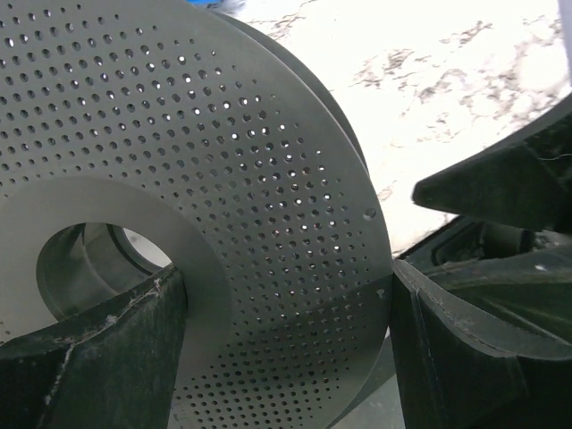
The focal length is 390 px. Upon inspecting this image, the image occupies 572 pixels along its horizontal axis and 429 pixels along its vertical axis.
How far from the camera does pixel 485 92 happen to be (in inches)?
19.05

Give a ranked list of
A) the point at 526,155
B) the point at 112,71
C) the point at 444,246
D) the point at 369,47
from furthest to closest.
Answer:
the point at 444,246, the point at 369,47, the point at 526,155, the point at 112,71

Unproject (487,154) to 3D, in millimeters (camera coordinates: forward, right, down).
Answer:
(185, 100, -30)

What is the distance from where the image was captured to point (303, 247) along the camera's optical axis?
0.120 meters

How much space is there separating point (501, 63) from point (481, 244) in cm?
24.1

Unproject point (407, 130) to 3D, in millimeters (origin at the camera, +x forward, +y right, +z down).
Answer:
(434, 139, -95)

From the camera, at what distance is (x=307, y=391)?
14.0cm

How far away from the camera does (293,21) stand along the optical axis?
0.366m

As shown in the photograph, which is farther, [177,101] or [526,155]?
[526,155]

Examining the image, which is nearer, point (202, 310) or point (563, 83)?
point (202, 310)

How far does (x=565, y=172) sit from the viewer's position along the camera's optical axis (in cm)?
17.5

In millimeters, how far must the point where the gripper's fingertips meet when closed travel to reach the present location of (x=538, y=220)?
139

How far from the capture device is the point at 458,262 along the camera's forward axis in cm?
44.1

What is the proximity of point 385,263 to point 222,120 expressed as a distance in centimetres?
6.6

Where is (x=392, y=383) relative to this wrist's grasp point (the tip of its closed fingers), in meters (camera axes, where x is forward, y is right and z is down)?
(0.301, 0.125, 0.181)

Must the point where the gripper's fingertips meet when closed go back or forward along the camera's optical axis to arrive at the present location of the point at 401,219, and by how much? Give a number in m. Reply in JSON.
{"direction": "forward", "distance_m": 0.292}

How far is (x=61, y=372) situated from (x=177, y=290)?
59 mm

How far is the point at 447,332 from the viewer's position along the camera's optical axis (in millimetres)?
81

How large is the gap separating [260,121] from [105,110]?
0.139 ft

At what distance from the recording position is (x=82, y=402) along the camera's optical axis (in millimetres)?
74

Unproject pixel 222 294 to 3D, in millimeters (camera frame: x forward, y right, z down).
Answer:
(128, -20, 26)

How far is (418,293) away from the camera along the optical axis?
10.4 centimetres

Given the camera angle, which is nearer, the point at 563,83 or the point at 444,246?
the point at 444,246

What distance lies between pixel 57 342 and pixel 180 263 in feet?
0.175

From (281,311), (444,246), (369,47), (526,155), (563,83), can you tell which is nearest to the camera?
(281,311)

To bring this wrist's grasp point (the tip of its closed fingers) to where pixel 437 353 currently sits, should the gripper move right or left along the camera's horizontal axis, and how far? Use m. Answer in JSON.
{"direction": "right", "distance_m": 0.033}

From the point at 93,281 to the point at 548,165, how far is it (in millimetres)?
203
